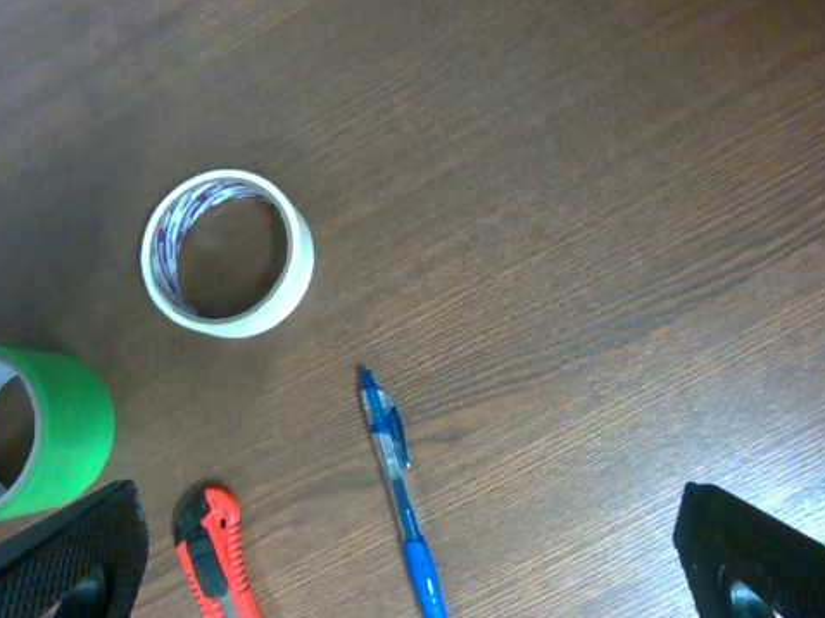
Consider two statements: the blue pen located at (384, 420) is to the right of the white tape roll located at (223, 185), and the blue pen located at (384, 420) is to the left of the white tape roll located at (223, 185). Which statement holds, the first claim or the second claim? The first claim.
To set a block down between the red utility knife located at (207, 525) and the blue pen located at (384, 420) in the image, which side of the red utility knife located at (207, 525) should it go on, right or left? Right.
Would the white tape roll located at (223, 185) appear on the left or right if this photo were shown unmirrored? Left.
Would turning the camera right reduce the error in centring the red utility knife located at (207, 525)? No.
